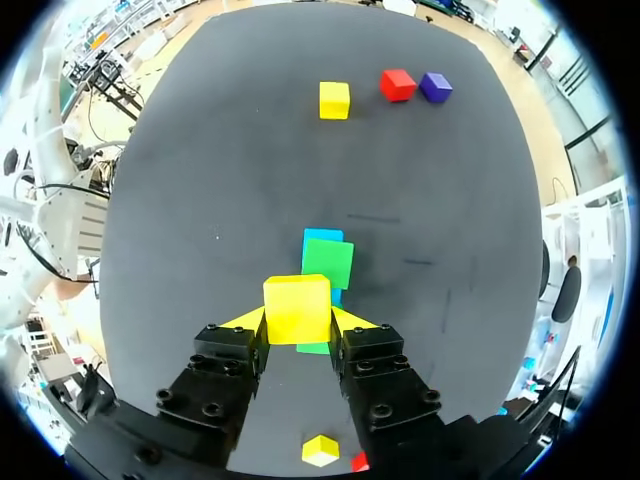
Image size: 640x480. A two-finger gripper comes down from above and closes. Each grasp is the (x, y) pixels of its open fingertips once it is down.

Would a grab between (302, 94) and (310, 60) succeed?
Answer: No

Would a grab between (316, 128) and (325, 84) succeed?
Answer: Yes

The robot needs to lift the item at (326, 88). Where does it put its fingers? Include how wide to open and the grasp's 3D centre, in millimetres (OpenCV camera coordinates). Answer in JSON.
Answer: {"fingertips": [[310, 105], [356, 106]], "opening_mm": 50, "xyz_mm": [30, -138, 199]}

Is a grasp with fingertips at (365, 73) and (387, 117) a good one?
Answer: No

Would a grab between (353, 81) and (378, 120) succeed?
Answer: No

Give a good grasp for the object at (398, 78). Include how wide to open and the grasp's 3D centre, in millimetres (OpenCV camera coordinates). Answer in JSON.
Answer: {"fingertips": [[378, 72], [413, 111]], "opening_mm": 74, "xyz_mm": [110, -174, 198]}

